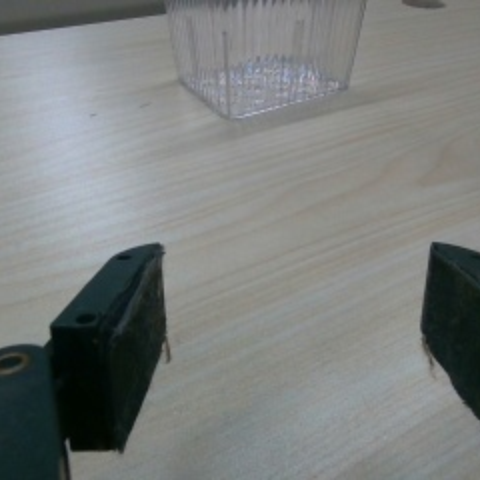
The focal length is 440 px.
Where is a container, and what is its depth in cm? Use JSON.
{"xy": [265, 51], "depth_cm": 24.5}
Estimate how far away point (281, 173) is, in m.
0.222
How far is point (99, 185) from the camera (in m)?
0.211
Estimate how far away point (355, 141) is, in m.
0.249
